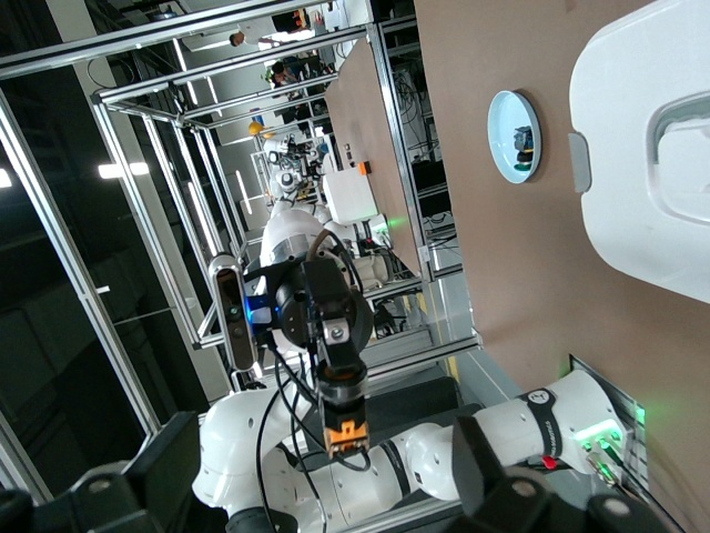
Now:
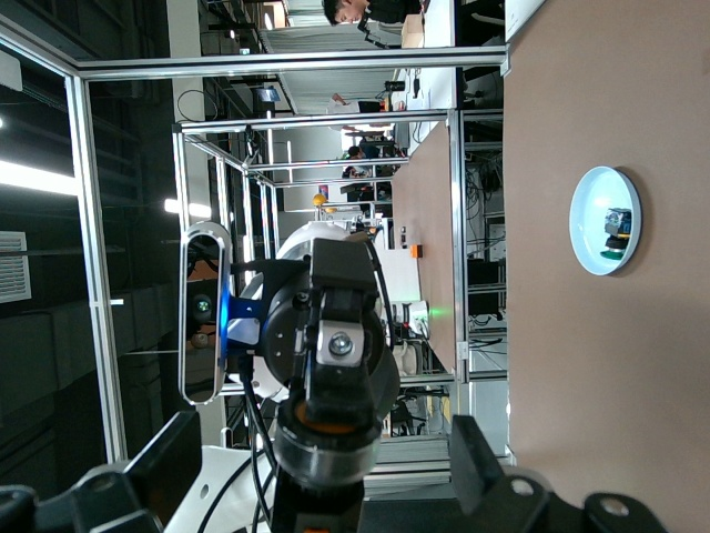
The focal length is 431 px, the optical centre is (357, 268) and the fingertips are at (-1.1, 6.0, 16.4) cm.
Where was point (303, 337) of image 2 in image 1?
[313, 328]
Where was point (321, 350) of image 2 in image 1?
[327, 337]
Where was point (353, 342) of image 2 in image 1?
[343, 329]
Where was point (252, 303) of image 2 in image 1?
[262, 297]
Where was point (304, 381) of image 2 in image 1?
[322, 353]
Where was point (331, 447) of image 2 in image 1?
[346, 385]
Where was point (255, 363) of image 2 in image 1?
[274, 335]
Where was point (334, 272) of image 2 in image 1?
[323, 292]
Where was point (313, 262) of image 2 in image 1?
[311, 285]
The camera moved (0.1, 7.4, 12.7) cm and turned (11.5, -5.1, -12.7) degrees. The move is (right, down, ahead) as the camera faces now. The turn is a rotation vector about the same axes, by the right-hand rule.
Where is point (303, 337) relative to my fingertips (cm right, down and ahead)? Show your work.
Match in image 1: (313, 328)
Lens distortion: small
Without the rotation = (313, 328) rotated by (-11.5, 5.1, 12.7) degrees = (328, 411)
Shift in y = 411 - 337 = 74 px
Pixels from centre = 411 - 268 = 143 px
Depth = (focal length × move down - pixels from centre × move ahead) / shift = (431 × 7.4 - 143 × 12.7) / 74 = (3189.4 - 1816.1) / 74 = 1373.3 / 74 = 18.6 cm
Right of the camera = (x - centre x) × depth / focal length = (303 - 357) × 18.6 / 431 = -2.3 cm
Down from the camera = (y - centre y) × depth / focal length = (337 - 268) × 18.6 / 431 = 3.0 cm
From the fingertips = (right, down, depth) - fingertips = (-2.3, 3.0, 18.6) - (-1.1, 6.0, 16.4) = (-1.2, -3.0, 2.2) cm
Between the fingers? no
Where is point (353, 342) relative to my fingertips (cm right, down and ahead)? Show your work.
Match in image 1: (343, 329)
Lens distortion: small
Without the rotation = (343, 329) rotated by (-11.5, 5.1, 12.7) degrees = (358, 420)
Shift in y = 420 - 342 = 78 px
Pixels from centre = 420 - 268 = 152 px
Depth = (focal length × move down - pixels from centre × move ahead) / shift = (431 × 7.4 - 152 × 12.7) / 78 = (3189.4 - 1930.4) / 78 = 1259 / 78 = 16.1 cm
Right of the camera = (x - centre x) × depth / focal length = (353 - 357) × 16.1 / 431 = -0.1 cm
Down from the camera = (y - centre y) × depth / focal length = (342 - 268) × 16.1 / 431 = 2.8 cm
From the fingertips = (right, down, depth) - fingertips = (-0.1, 2.8, 16.1) - (-1.1, 6.0, 16.4) = (1.0, -3.2, -0.3) cm
Between the fingers? no
